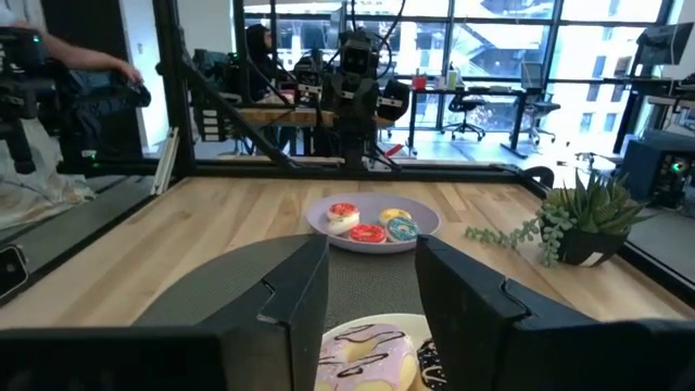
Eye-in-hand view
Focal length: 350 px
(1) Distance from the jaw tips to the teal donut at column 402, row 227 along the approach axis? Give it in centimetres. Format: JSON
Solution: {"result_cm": 35.0}
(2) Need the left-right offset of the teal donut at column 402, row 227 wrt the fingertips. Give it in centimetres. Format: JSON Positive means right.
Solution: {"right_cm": 6.6}
